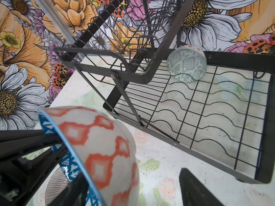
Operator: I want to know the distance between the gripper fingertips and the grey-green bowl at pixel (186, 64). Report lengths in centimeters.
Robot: 39.9 centimetres.
